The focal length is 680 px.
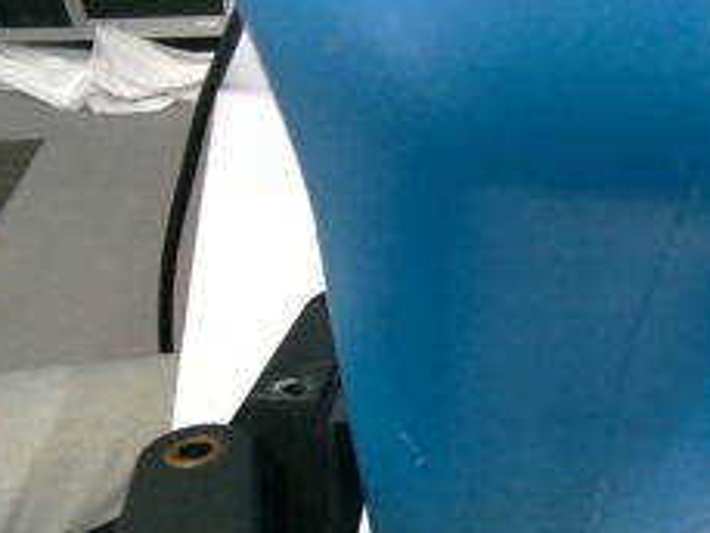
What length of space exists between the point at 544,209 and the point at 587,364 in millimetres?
14

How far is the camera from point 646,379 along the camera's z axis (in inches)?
1.92

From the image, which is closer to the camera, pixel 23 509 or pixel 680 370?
pixel 680 370

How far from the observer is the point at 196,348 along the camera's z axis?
294 mm

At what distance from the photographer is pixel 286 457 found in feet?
0.25

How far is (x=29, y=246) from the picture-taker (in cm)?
139.1

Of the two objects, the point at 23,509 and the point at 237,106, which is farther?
the point at 237,106

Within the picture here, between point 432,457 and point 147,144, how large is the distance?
5.546 ft

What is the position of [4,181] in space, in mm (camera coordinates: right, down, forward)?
(-726, -178, 1567)

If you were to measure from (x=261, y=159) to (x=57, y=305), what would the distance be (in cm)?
97.6

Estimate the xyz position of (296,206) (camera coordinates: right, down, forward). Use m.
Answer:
(-0.029, -0.032, 0.370)

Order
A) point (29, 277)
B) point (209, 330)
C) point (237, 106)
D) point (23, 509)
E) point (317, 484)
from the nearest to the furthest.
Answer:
point (317, 484), point (209, 330), point (23, 509), point (237, 106), point (29, 277)

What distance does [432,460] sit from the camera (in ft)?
0.20

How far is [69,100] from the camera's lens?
1771 mm

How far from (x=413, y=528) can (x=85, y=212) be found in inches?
59.00

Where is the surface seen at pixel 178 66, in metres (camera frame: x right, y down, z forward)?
(-0.425, -0.494, 1.783)

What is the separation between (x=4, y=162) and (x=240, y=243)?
4.799ft

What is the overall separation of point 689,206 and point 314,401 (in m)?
0.05

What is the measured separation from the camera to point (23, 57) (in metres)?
1.82

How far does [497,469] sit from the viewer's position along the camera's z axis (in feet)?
0.19

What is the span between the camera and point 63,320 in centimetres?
123.0

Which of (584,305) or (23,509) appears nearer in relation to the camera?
(584,305)

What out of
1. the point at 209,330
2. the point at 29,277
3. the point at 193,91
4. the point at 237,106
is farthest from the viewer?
the point at 193,91
